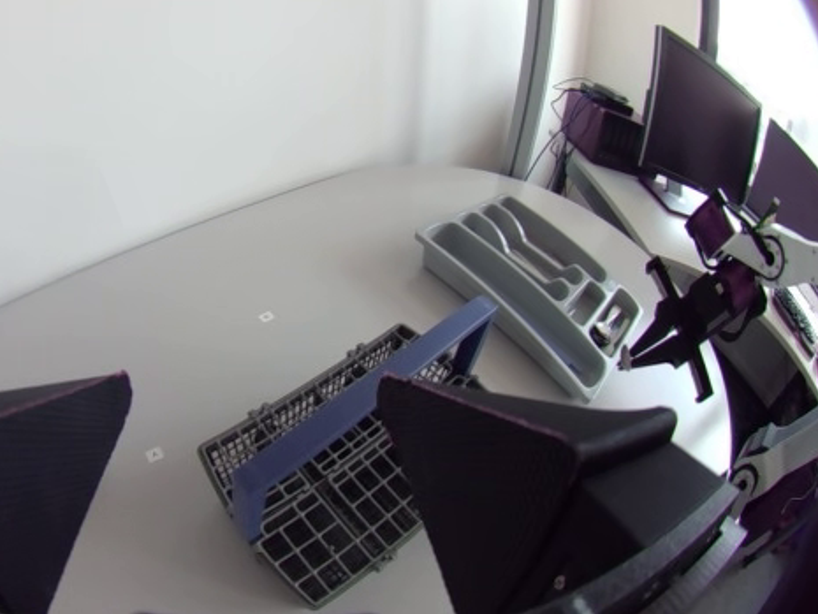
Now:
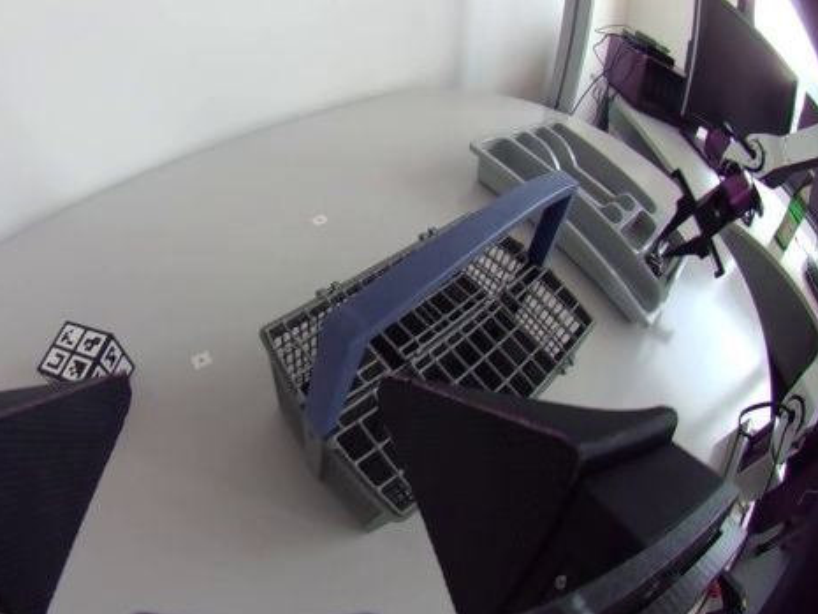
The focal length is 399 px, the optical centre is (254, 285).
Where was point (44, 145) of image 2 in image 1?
[9, 232]
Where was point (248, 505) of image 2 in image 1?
[196, 583]
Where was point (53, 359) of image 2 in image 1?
hidden
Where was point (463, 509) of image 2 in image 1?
on the gripper
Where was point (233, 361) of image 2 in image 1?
[181, 460]
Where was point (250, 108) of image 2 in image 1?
[205, 195]
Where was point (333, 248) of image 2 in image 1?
[276, 346]
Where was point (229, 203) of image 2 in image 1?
[181, 297]
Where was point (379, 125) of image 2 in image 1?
[329, 210]
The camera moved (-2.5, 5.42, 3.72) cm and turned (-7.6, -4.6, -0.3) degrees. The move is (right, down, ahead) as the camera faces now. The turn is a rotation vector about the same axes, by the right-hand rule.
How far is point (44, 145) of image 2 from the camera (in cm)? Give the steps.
Match in image 1: (9, 232)
Lens distortion: too large to triangulate
Estimated depth: about 52.6 cm
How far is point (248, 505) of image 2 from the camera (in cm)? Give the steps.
Match in image 1: (196, 583)
Lens distortion: too large to triangulate
Estimated depth: about 28.8 cm
